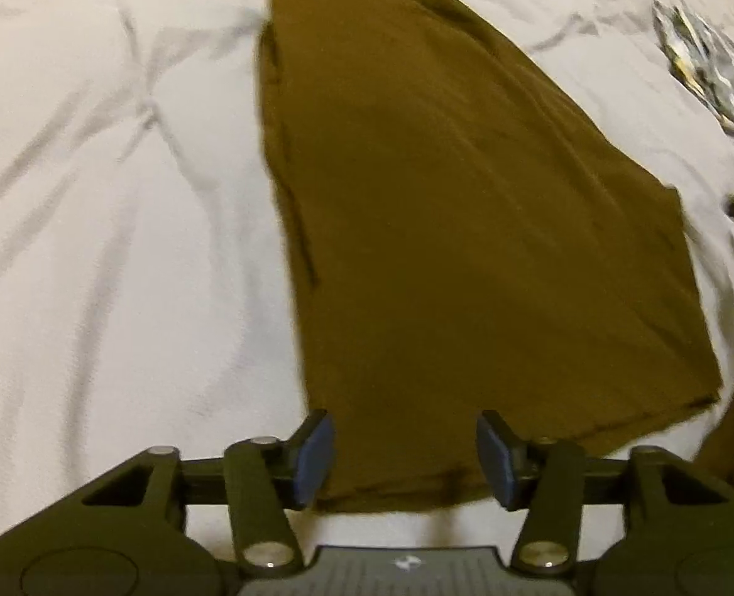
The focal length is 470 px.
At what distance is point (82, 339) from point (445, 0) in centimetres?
35.0

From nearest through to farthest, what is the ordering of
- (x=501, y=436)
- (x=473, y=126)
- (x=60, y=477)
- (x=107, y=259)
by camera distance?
(x=501, y=436), (x=60, y=477), (x=107, y=259), (x=473, y=126)

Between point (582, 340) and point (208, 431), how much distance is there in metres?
0.18

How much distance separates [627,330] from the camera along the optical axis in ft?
0.77

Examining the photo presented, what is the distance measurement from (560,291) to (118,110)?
0.894ft

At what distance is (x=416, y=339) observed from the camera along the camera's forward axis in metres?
0.20

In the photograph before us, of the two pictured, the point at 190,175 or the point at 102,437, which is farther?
the point at 190,175

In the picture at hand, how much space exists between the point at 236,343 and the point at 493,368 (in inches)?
4.42

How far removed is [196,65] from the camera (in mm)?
268

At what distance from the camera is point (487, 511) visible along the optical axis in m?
0.19

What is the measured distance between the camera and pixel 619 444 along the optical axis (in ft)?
0.68

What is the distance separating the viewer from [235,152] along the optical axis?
241 millimetres

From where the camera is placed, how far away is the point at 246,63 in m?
0.28

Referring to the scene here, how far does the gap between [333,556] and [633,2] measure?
77.2cm

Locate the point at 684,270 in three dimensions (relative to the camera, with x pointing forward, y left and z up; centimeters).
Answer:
(27.3, -21.6, 2.1)

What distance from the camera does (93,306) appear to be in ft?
0.61

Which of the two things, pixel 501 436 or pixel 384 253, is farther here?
pixel 384 253

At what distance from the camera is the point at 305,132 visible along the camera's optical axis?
231 mm

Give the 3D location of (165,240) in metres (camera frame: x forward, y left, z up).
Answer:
(0.209, 0.096, 0.028)

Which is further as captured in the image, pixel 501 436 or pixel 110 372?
pixel 110 372

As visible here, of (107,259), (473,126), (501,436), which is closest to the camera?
(501,436)

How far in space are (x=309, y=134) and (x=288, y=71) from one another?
55 millimetres

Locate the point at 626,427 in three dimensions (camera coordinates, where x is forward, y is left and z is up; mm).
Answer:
(212, -133, -67)
